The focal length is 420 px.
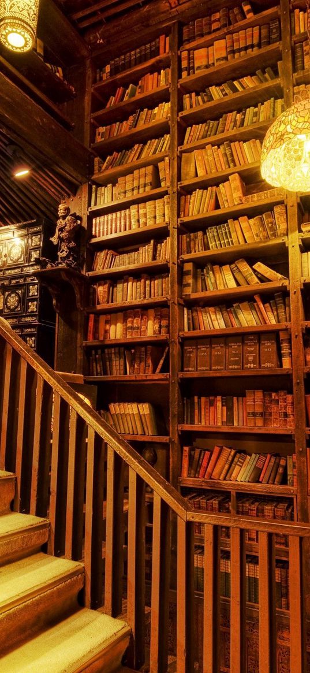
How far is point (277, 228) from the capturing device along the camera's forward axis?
9.30 ft

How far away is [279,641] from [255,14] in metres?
4.34

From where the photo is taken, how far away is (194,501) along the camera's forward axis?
113 inches

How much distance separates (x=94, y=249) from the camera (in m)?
3.77

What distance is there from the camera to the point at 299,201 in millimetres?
2793

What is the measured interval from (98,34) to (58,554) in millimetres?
4199

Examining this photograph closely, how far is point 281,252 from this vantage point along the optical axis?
3.06 m

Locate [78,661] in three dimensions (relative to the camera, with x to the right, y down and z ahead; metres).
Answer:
(-0.25, 1.05, 1.36)

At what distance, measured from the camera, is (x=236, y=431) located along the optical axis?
2748mm

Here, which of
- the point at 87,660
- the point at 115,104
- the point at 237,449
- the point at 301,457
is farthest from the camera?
the point at 115,104

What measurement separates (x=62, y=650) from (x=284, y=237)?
2.48 metres

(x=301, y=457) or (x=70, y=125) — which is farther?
(x=70, y=125)

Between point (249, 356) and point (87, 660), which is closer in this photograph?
point (87, 660)

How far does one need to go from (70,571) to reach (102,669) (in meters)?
0.36

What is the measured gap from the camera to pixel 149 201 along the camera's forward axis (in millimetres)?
3453

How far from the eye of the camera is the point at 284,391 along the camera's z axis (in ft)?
8.88

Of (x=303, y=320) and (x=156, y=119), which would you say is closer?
(x=303, y=320)

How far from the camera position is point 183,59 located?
3408 millimetres

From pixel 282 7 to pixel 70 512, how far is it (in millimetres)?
3562

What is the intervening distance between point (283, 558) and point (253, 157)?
8.62 feet

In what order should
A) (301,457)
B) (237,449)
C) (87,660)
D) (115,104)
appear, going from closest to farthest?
(87,660) < (301,457) < (237,449) < (115,104)

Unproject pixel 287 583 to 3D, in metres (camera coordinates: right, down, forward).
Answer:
(0.80, 1.49, 2.53)

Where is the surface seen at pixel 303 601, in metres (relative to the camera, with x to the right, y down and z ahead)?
(0.48, 0.84, 1.34)
